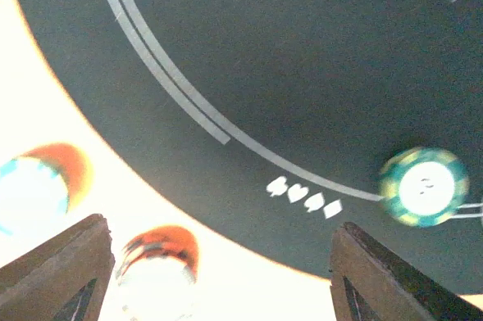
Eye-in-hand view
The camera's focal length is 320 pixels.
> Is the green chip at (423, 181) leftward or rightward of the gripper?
Right
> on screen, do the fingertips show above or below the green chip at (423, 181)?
Below
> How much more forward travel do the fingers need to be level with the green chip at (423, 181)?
65 mm
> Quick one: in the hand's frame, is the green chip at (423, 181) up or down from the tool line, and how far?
25 mm down
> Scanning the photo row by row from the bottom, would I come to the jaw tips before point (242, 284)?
No
